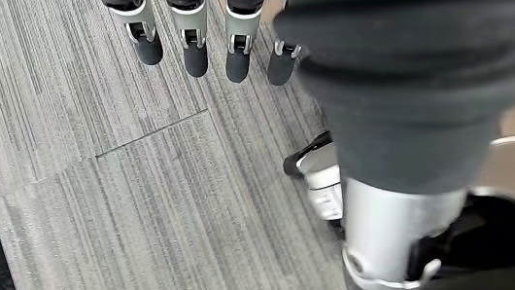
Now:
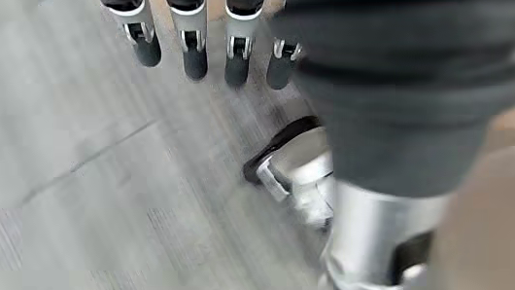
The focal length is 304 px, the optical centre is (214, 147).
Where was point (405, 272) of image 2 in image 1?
on the gripper
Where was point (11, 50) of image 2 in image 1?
[94, 33]
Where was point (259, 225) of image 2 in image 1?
[292, 214]
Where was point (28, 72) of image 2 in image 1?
[107, 54]
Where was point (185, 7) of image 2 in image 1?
on the gripper
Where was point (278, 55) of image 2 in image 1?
on the gripper
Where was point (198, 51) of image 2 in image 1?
on the gripper
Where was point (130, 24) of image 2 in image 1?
on the gripper
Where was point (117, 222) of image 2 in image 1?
[166, 192]
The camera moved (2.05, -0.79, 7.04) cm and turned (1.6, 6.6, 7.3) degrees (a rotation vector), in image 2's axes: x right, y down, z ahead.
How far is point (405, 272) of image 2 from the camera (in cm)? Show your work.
Same point in image 1: it moves with the camera, so can't triangulate
Depth by eye ≈ 9.3 cm
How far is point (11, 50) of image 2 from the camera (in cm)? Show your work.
Same point in image 1: (94, 33)
Lens distortion: small
With the camera's turn undone = (94, 33) rotated by (-1.6, -6.6, -7.3) degrees = (39, 56)
Shift in x = 39 − 11 = 28 px
Pixels from centre = 39 − 214 = -175 px
Depth = (focal length × move right − pixels from centre × move ahead) / shift = (304 × 2.05 − (-175) × 7.04) / 28 = (623.2 − (-1232)) / 28 = 1855.2 / 28 = 66.3 cm
